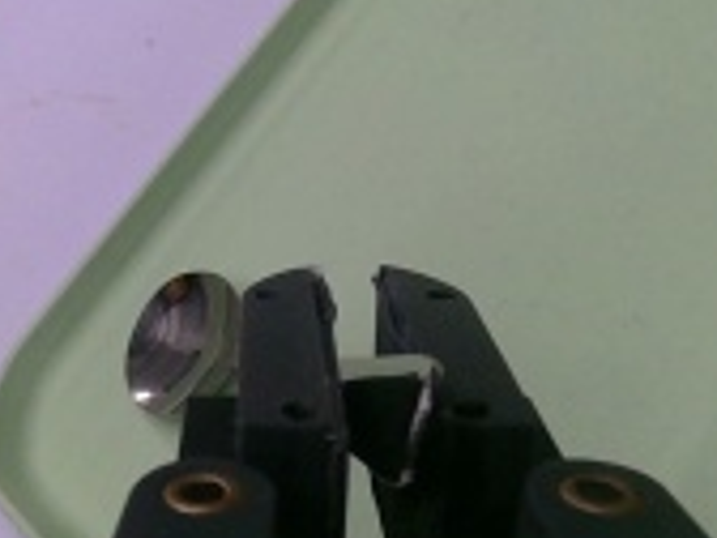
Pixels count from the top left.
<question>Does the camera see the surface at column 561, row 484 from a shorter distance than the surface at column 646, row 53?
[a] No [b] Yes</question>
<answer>[b]</answer>
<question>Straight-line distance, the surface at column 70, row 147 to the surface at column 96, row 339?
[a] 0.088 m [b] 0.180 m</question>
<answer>[a]</answer>
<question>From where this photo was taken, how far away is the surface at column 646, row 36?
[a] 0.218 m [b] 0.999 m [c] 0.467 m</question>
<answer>[a]</answer>
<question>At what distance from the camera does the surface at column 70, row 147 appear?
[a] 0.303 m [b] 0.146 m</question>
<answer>[a]</answer>
